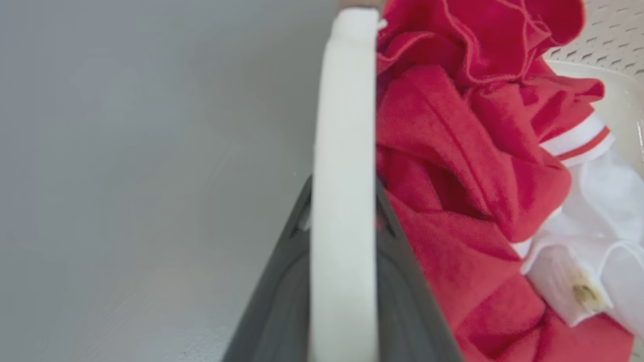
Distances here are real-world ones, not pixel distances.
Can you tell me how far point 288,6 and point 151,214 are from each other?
148 millimetres

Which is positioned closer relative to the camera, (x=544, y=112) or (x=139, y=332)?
(x=544, y=112)

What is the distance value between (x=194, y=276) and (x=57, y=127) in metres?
0.11

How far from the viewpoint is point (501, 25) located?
0.12m

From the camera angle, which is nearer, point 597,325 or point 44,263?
point 597,325

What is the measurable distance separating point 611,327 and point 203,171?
0.20 meters

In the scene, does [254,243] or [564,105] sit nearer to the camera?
[564,105]

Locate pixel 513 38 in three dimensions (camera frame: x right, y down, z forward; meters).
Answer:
(0.063, -0.047, 0.115)

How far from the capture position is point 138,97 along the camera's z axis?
0.21 meters

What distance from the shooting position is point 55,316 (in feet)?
0.68

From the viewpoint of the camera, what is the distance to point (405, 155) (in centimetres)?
11.4

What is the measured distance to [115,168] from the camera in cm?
20.7

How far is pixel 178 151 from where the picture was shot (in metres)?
0.21

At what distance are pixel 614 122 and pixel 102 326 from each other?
1.135 feet

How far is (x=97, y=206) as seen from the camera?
0.678 feet

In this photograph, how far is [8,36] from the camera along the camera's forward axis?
19.5 centimetres

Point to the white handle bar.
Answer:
(342, 130)

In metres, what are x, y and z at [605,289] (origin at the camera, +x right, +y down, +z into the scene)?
(0.095, 0.037, 0.120)
